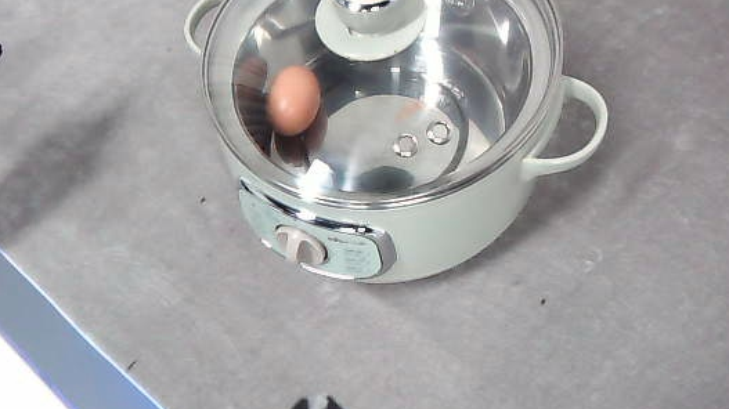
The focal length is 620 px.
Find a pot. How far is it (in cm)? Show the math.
Pixel: (417, 234)
Endpoints: (228, 157), (562, 49)
Size in pixels = √((562 − 228)² + (157 − 49)²) = 351 px
True size ≈ 22.3 cm
Depth = focal length × true size / size in pixels = 620 × 22.3 / 351 = 39.4 cm
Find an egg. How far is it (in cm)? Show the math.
Pixel: (295, 98)
Endpoints: (293, 65), (293, 136)
Size in pixels = 136 − 65 = 71 px
True size ≈ 5.2 cm
Depth = focal length × true size / size in pixels = 620 × 5.2 / 71 = 45.4 cm
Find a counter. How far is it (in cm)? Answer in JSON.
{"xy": [583, 380], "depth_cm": 45.3}
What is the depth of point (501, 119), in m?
0.456
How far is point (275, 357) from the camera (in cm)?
49.1
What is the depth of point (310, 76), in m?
0.478
